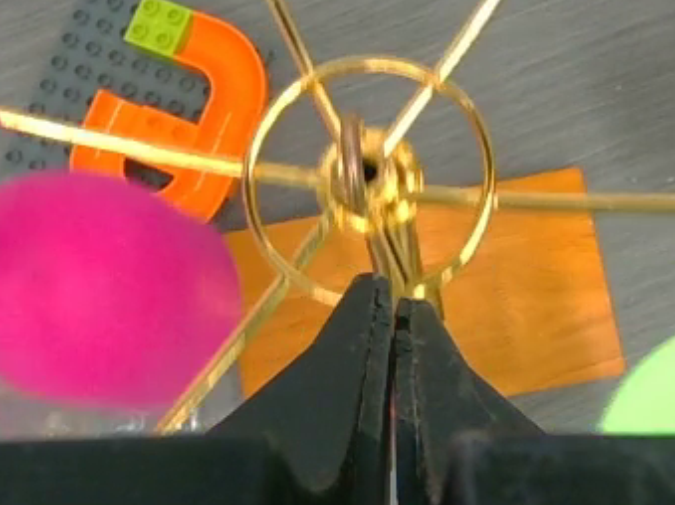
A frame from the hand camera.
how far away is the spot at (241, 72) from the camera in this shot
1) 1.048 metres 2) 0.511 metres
2
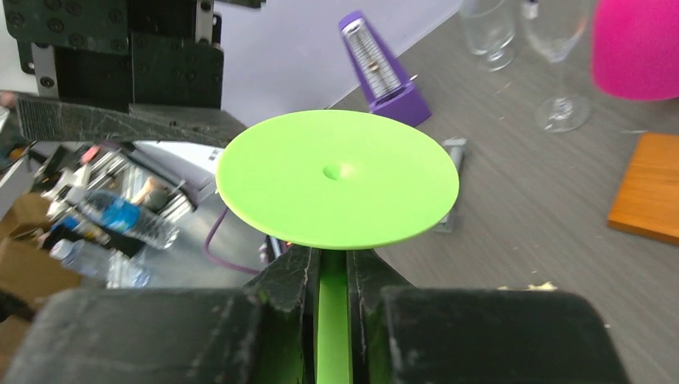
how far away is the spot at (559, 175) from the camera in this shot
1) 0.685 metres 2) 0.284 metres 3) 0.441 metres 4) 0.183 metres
3
